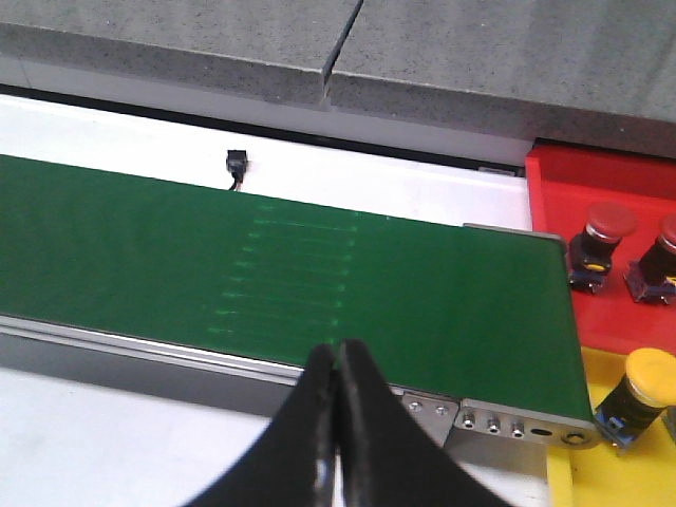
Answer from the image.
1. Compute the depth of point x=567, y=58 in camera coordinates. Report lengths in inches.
22.2
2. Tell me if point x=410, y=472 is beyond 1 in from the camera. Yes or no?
Yes
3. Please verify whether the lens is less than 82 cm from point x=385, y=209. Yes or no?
Yes
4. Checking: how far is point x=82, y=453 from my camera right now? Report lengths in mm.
343
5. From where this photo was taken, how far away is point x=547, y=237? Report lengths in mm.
400
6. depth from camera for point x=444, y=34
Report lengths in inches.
23.2
